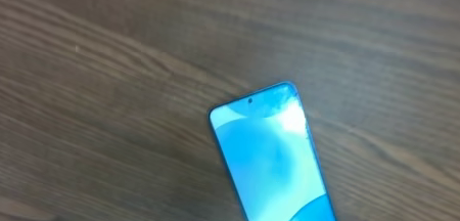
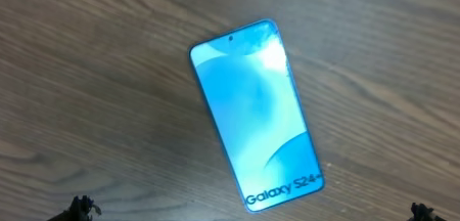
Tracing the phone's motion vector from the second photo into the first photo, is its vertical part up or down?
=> down
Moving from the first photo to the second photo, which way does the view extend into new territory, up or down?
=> down
